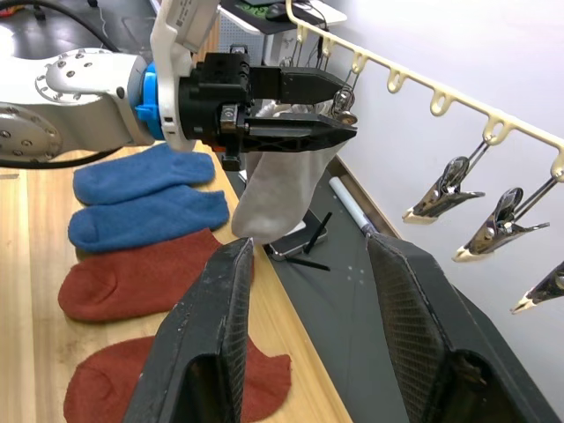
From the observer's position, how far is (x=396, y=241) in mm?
92

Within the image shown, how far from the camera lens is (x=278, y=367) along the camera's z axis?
12.88 inches

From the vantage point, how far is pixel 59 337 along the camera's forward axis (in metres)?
0.31

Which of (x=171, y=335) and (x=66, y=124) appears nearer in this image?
(x=171, y=335)

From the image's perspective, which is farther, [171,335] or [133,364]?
[133,364]

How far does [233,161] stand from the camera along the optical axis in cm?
24.9

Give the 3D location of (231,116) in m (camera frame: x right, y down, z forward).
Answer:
(-0.033, -0.059, 0.219)

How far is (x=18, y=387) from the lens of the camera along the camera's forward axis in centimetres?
27.8

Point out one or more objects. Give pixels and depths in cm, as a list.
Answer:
- grey sock [278, 189]: 33.9 cm

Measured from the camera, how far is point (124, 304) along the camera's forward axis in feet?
1.10

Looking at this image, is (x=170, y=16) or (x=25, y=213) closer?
(x=170, y=16)

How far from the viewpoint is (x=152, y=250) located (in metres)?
0.38

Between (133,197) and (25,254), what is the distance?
0.13m

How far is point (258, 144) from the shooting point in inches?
9.45

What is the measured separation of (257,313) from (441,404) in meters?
0.31

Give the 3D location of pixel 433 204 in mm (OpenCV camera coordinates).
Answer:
(104, -3, 236)

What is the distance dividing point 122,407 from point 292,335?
164mm

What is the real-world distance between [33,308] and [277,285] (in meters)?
0.24
